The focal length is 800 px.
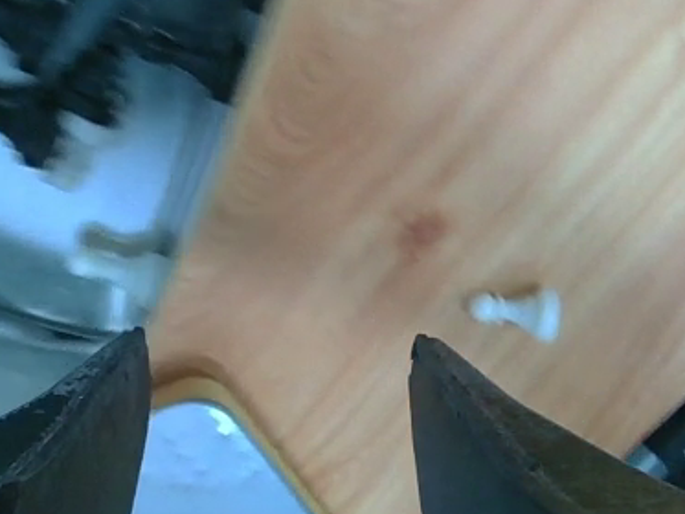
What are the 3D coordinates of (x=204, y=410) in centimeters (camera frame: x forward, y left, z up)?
(24.2, 4.3, -4.7)

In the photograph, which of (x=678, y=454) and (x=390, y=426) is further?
(x=678, y=454)

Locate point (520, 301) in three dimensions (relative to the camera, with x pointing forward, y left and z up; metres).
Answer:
(0.245, -0.053, -0.014)

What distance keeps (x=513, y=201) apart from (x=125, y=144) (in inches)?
4.23

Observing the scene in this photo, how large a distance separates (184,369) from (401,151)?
0.094m

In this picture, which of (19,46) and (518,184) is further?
(518,184)

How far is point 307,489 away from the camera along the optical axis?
27.3 centimetres

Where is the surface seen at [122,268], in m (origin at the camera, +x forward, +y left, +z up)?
(0.213, 0.060, -0.003)

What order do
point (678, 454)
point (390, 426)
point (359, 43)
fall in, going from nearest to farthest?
point (359, 43) < point (390, 426) < point (678, 454)

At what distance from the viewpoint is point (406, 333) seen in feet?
0.805

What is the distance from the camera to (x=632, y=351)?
0.853ft

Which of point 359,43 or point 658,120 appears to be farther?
point 658,120

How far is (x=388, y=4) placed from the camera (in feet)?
0.642

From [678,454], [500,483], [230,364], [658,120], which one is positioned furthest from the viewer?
[678,454]

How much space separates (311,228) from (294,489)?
3.53 inches

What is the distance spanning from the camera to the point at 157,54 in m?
0.183

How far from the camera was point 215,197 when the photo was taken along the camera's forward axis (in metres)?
0.215

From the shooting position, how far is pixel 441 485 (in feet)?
0.390

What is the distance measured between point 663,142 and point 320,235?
0.321 ft

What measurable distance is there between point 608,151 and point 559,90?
2.4cm

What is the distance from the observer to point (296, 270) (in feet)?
0.754

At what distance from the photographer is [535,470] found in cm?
8.6

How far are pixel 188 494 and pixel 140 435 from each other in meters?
0.137
